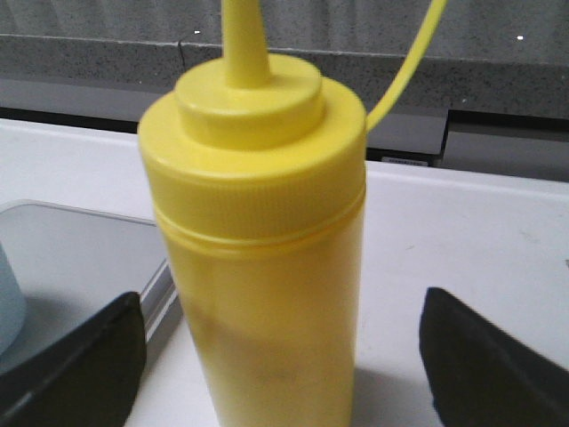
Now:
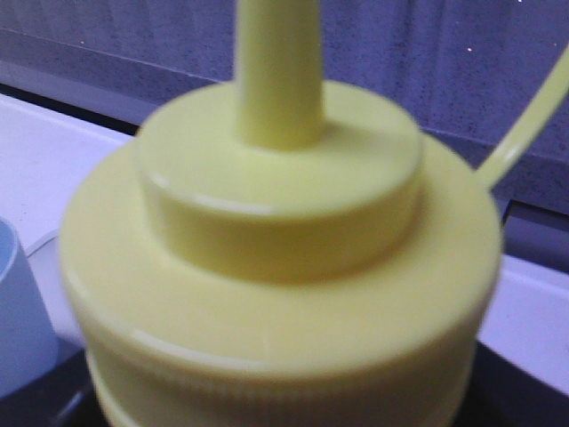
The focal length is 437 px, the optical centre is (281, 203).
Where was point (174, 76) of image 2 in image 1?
[104, 46]
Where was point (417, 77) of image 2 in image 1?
[344, 19]
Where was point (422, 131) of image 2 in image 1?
[359, 56]
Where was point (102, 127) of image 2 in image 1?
[32, 122]
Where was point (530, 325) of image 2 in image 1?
[485, 219]
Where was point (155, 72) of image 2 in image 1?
[82, 46]
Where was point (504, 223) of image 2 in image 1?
[445, 140]
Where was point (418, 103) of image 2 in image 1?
[350, 37]
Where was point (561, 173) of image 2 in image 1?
[488, 72]
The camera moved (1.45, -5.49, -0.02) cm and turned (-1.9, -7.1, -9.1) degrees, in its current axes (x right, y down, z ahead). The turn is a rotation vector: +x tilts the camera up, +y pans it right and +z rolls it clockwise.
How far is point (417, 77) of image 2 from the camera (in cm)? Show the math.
In image 1: (344, 19)
Lens distortion: small
With the camera's turn undone = (344, 19) rotated by (1.9, 7.1, 9.1) degrees = (433, 13)
Disparity in y = 13 − 77 = -64 px
Pixels from centre = 13 − 203 = -190 px
Depth = (focal length × move down − pixels from centre × move ahead) ÷ disparity = (437 × (-5.49) − (-190) × (-0.02)) ÷ (-64) = (-2399.13 − 3.8) ÷ (-64) = -2402.93 ÷ (-64) = 37.5 cm
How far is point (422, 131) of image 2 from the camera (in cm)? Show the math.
In image 1: (359, 56)
Lens distortion: small
With the camera's turn undone = (359, 56) rotated by (1.9, 7.1, 9.1) degrees = (442, 54)
Disparity in y = 54 − 131 = -77 px
Pixels from centre = 54 − 203 = -149 px
Depth = (focal length × move down − pixels from centre × move ahead) ÷ disparity = (437 × (-5.49) − (-149) × (-0.02)) ÷ (-77) = (-2399.13 − 2.98) ÷ (-77) = -2402.11 ÷ (-77) = 31.2 cm
